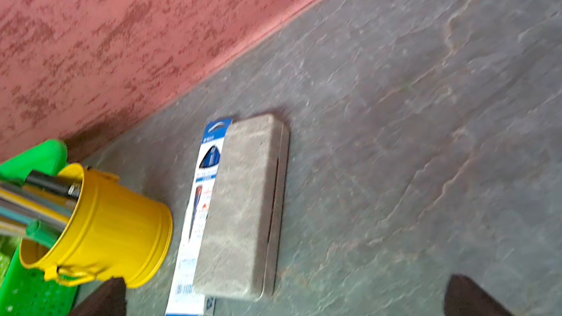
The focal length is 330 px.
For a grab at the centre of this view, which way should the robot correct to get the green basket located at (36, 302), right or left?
left
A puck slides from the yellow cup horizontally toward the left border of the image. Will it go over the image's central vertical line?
no
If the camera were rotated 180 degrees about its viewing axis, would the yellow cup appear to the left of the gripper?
no
